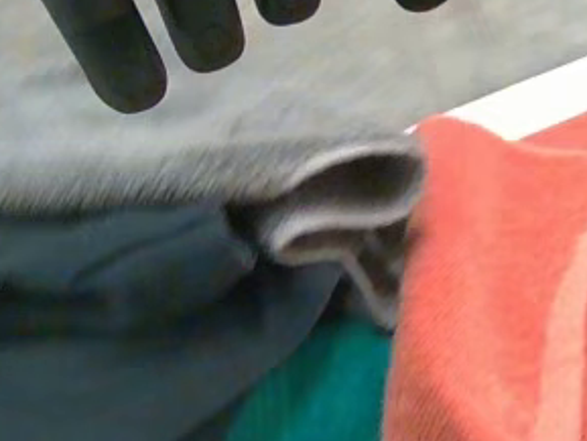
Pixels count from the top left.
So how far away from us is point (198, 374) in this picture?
about 28.6 cm
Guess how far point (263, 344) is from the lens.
about 29.2 cm
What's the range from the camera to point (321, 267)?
about 30.6 cm
